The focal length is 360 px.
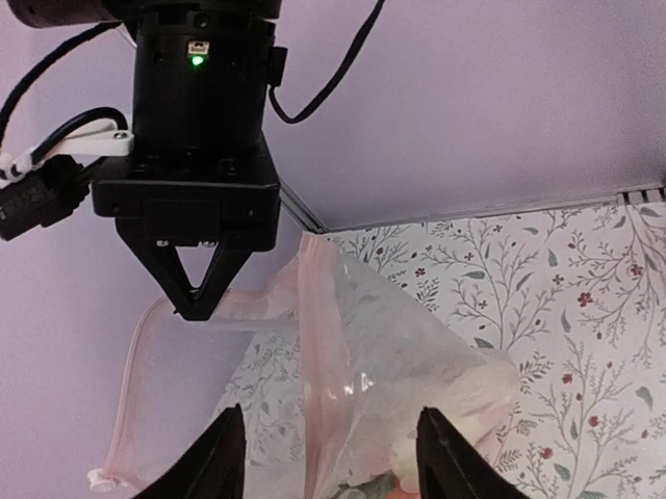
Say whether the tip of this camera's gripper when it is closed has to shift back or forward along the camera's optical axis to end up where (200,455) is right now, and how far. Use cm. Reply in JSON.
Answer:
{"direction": "back", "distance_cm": 2.8}

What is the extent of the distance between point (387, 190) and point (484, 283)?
0.279m

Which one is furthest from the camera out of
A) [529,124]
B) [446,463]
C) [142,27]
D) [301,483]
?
[529,124]

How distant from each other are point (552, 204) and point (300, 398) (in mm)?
479

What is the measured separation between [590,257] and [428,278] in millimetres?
235

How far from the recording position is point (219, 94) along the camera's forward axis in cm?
11.3

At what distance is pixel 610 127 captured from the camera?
363 millimetres

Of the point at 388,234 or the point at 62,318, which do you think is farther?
the point at 388,234

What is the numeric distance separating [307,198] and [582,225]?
54.3 centimetres

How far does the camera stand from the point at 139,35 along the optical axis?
0.337 feet

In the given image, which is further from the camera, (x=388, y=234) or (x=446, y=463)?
(x=388, y=234)

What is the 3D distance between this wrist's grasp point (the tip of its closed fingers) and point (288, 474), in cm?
41.8

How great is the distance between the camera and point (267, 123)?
2.077 ft

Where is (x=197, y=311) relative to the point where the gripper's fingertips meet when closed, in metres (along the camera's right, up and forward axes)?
(-0.072, 0.016, 0.086)

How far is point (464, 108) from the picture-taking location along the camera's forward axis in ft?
1.493

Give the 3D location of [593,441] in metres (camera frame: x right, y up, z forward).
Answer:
(0.252, -0.187, 0.238)

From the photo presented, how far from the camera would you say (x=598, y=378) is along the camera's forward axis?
27.2 cm

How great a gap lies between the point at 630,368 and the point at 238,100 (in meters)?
0.404

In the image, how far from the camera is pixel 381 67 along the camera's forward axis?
45.6 cm

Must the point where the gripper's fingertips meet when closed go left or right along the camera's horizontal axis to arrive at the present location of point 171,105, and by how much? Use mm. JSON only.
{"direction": "left", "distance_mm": 56}

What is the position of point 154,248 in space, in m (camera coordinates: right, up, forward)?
(-0.079, -0.002, 0.148)

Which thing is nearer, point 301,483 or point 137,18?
point 137,18

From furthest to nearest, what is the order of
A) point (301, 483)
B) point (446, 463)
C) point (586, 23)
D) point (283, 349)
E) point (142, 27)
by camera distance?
point (283, 349) > point (301, 483) > point (586, 23) > point (142, 27) > point (446, 463)

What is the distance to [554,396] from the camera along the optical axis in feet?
0.963

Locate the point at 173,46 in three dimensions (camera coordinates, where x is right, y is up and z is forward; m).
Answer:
(-0.053, 0.068, 0.100)

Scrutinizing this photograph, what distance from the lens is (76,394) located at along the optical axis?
434 mm

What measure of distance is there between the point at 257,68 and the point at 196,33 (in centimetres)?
2.7
